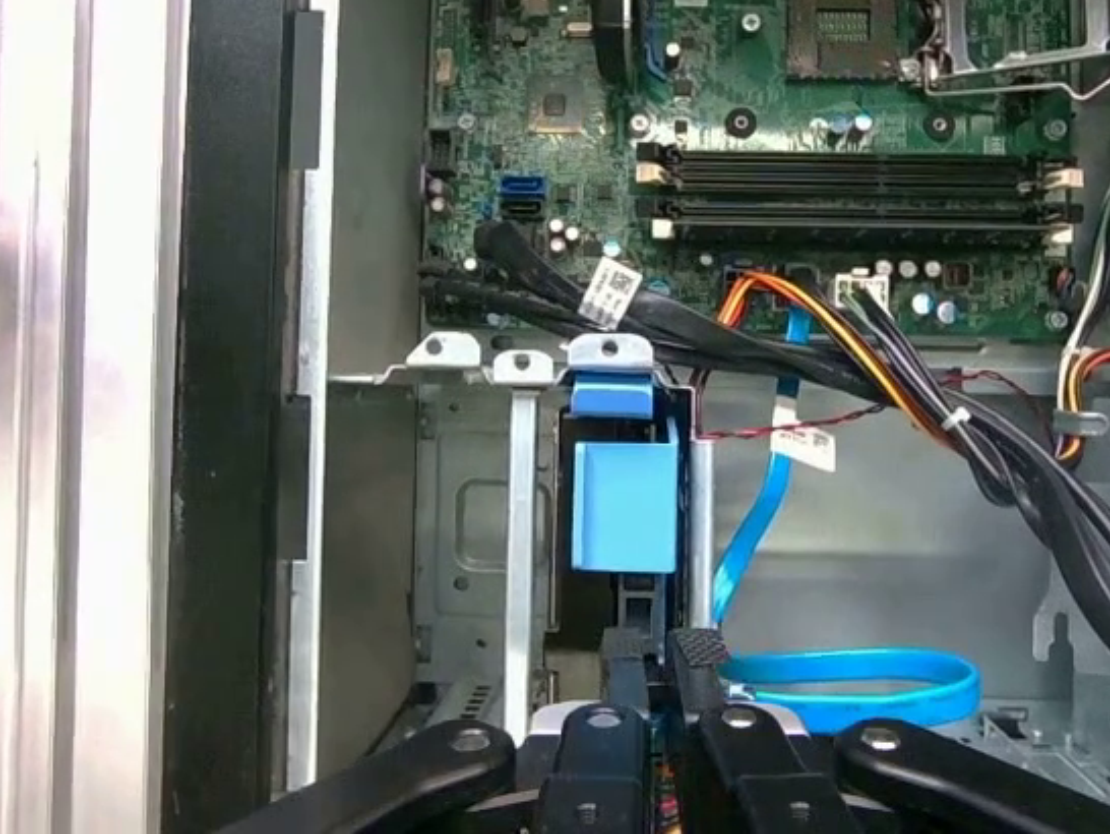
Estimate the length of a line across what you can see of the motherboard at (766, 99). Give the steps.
True size ≈ 24.1 cm
Endpoints: (429, 99), (1068, 99)
Apparent size = 1068 - 429 = 639 px
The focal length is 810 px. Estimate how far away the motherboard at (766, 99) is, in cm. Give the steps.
Depth = focal length × true size / apparent size = 810 × 24.1 / 639 = 30.5 cm
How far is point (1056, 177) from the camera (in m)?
0.28
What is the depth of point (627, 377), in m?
0.16
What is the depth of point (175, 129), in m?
0.34
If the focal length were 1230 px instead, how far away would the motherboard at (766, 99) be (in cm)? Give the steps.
Depth = focal length × true size / apparent size = 1230 × 24.1 / 639 = 46.4 cm
